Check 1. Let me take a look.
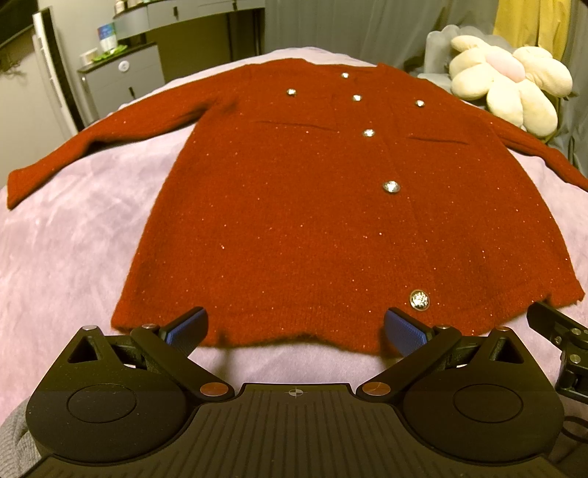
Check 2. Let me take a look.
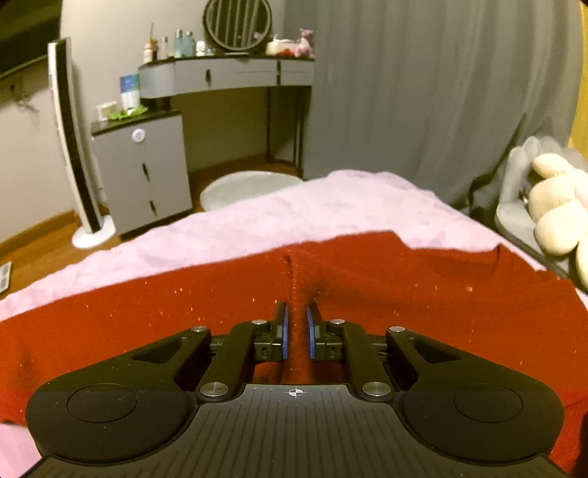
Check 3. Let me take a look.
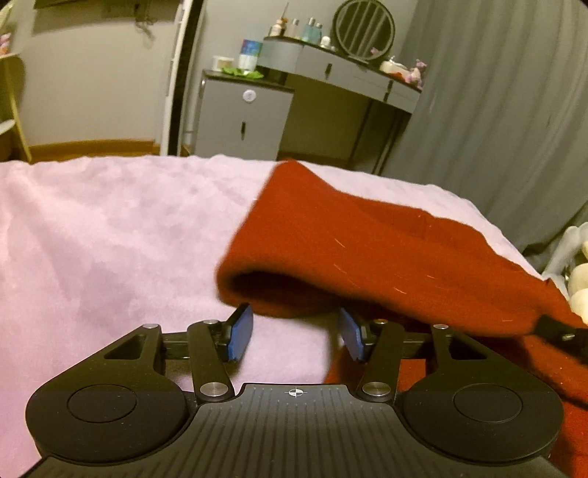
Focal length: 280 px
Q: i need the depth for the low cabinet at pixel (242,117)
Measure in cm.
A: The picture puts the low cabinet at pixel (242,117) at a depth of 112.4 cm.
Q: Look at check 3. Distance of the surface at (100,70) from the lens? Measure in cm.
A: The camera sees the surface at (100,70) at a depth of 102.1 cm.
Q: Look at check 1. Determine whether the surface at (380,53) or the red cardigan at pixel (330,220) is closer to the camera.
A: The nearer to the camera, of the surface at (380,53) and the red cardigan at pixel (330,220), is the red cardigan at pixel (330,220).
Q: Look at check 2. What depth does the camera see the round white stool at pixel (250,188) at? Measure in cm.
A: Along the camera's viewing axis, the round white stool at pixel (250,188) is 152.5 cm out.
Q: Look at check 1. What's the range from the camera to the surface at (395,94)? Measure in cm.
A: The surface at (395,94) sits 41.0 cm from the camera.
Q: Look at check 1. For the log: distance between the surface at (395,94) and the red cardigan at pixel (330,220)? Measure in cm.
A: The distance of the surface at (395,94) from the red cardigan at pixel (330,220) is about 33.3 cm.
